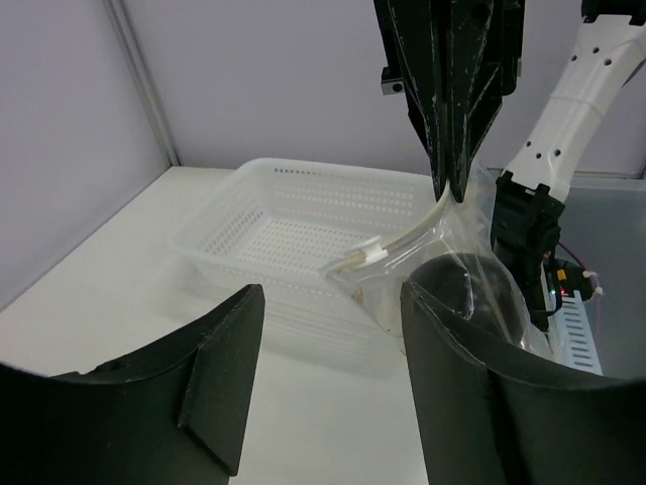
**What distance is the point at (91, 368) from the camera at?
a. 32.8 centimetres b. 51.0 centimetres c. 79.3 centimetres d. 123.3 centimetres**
b.

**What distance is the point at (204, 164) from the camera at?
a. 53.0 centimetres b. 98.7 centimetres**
b.

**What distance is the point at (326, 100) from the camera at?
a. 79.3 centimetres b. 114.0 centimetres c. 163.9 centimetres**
a.

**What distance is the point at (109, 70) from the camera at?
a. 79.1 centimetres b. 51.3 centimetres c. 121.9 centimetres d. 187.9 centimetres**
a.

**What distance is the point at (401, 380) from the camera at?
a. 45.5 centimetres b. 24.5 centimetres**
a.

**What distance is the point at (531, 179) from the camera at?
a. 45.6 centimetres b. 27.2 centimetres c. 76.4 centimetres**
a.

